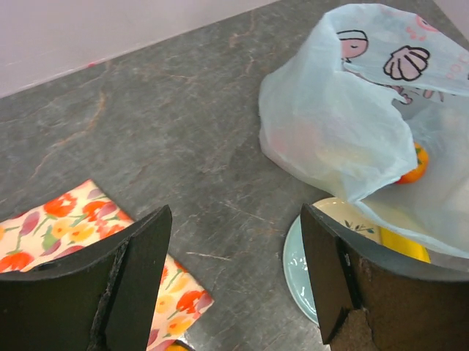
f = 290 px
[request] To line the gripper up with the small plate at (334, 208) along the image's horizontal axis, should it move left or right? Return JSON.
[reply] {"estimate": "right"}
[request] The small plate at (334, 208) needs to end up where the small orange fruit at (412, 177) is; how far left/right, up/down and forward/back should it go by the camera's axes? (Unit: cm) Positive means right and down and forward. Return JSON.
[reply] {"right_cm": 13, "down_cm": -5, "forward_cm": -1}
